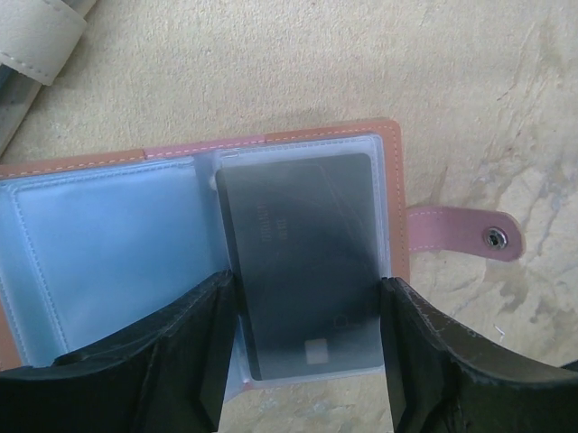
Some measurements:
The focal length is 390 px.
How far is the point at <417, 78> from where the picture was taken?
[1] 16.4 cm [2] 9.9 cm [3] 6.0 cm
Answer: 1
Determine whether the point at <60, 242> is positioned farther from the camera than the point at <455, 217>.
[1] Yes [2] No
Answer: 2
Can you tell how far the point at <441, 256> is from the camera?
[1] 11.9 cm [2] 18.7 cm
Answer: 2
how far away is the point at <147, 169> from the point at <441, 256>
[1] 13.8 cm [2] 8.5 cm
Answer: 1
